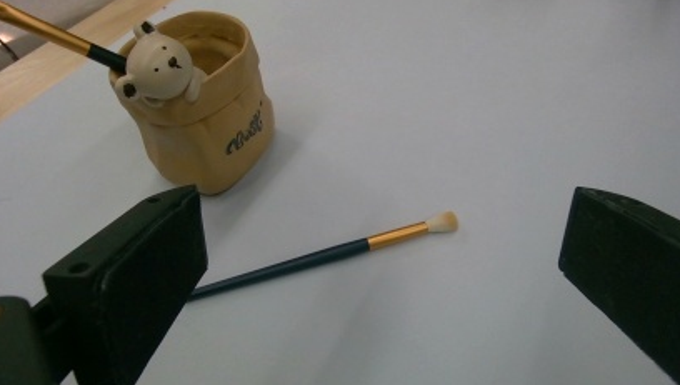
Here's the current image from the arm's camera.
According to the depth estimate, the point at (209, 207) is 22.9 cm from the camera.
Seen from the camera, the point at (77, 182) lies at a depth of 24.6 cm.
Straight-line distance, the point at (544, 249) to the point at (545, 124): 10.1 cm.
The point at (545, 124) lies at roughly 25.5 cm from the camera.
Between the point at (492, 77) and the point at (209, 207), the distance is 23.4 cm.
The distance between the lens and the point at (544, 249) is 20.3 cm.
